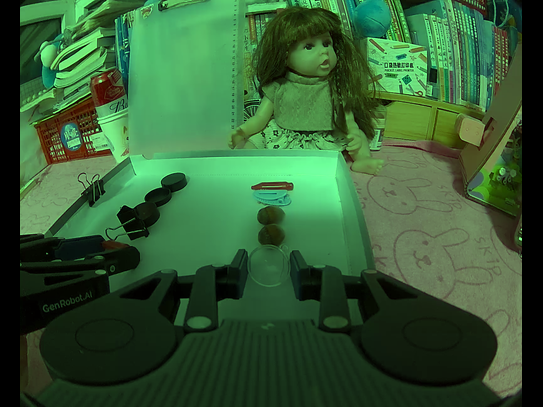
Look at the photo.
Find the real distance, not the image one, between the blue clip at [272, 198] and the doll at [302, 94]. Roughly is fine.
approximately 16 cm
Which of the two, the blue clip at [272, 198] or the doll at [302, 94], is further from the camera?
the doll
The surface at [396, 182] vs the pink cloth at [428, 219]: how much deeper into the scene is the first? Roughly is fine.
approximately 6 cm
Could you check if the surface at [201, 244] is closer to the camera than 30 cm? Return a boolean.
true
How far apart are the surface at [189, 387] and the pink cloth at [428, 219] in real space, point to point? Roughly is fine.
approximately 25 cm
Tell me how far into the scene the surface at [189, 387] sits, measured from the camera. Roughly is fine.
approximately 3 cm
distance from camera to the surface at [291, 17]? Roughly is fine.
approximately 22 cm
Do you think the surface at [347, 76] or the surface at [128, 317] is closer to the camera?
the surface at [128, 317]
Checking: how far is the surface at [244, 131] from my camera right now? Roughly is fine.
approximately 32 cm
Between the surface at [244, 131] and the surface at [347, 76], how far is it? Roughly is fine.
approximately 16 cm
